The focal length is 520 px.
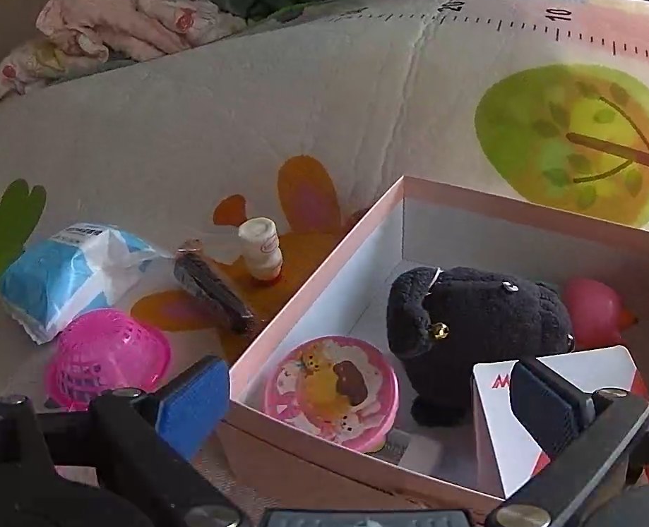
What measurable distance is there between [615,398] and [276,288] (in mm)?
286

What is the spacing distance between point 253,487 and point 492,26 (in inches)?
15.43

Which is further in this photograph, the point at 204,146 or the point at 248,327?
the point at 204,146

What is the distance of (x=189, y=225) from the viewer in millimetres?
412

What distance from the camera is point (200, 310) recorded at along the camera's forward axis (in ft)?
1.143

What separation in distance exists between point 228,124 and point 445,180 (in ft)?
0.589

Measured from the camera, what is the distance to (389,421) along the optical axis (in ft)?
0.665

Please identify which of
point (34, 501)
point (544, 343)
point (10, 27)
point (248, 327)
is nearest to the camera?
point (34, 501)

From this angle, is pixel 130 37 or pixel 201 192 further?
pixel 130 37

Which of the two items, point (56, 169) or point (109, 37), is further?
point (109, 37)

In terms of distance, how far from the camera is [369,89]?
396 millimetres

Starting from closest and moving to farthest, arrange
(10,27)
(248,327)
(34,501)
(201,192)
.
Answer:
(34,501) → (248,327) → (201,192) → (10,27)

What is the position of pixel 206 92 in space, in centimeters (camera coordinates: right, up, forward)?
(-10.2, 14.5, 42.5)

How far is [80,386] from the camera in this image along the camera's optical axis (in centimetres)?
27.6

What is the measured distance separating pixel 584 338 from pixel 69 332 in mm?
298

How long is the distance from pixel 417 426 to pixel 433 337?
6.0 centimetres

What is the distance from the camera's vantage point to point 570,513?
0.057 m

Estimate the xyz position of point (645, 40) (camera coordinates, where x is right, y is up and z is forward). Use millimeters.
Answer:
(279, 195, 369)

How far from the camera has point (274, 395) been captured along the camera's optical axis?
0.219 meters

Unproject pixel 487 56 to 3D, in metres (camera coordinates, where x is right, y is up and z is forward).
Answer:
(0.128, 0.164, 0.382)

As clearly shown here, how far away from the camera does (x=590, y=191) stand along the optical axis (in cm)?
35.5

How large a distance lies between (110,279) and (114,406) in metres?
0.284

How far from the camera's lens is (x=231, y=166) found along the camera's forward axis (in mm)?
413
